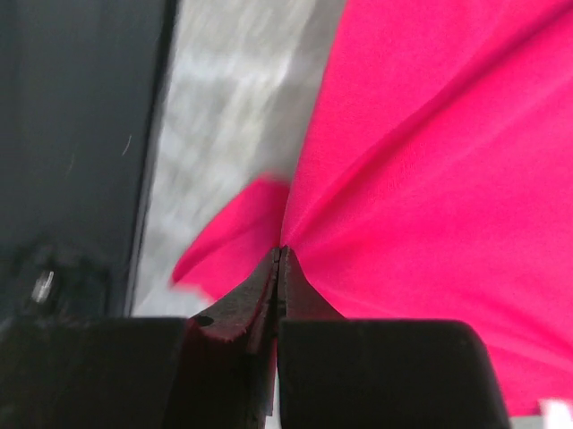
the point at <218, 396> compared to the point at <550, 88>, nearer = the point at <218, 396>
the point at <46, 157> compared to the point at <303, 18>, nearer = the point at <303, 18>
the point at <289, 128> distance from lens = 19.9 cm
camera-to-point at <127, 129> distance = 19.4 cm
